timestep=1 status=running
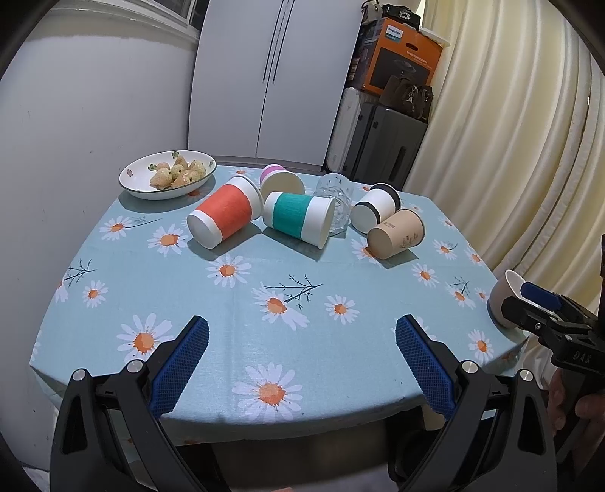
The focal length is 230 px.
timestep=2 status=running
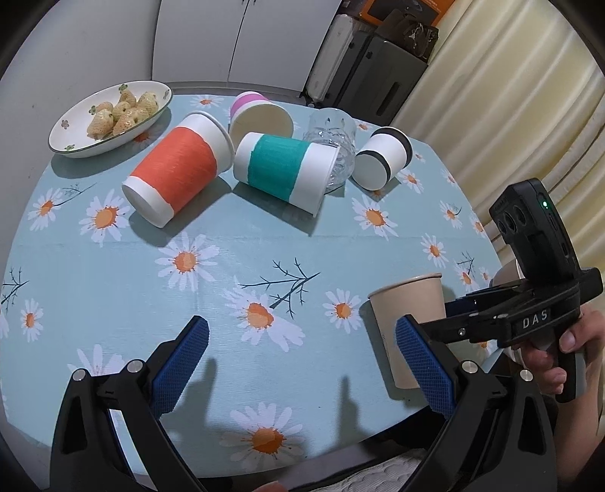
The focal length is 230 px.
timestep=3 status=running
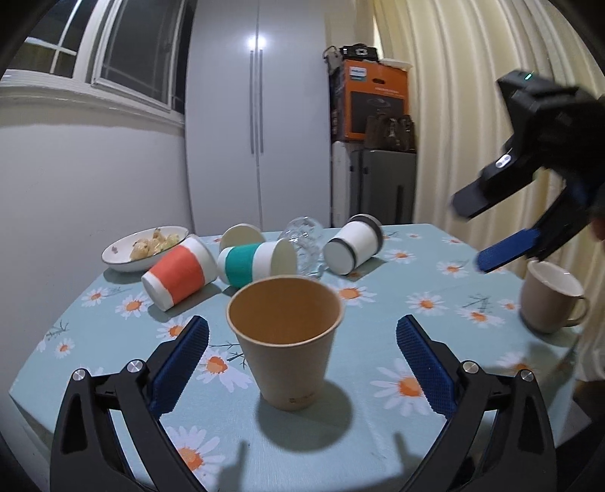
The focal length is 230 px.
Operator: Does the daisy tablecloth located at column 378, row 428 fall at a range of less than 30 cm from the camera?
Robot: yes
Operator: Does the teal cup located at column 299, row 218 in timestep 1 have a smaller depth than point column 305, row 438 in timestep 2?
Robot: no
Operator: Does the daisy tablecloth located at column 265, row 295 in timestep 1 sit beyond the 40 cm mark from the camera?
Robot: no
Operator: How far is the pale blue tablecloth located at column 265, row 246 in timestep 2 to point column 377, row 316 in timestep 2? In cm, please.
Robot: about 11.7 cm
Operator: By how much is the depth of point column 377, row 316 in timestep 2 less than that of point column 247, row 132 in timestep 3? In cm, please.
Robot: 120.4 cm
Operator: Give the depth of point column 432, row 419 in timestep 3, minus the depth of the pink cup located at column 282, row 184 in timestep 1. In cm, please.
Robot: -22.9 cm
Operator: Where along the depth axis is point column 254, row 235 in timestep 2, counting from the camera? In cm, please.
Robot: about 21.3 cm
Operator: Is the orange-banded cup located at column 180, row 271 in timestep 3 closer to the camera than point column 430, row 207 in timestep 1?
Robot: yes
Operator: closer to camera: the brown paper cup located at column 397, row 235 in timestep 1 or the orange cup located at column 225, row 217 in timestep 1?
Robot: the orange cup
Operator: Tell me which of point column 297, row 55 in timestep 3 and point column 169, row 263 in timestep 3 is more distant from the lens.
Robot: point column 297, row 55 in timestep 3
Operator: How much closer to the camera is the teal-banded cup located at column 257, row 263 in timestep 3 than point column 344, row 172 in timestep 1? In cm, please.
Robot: 116.7 cm
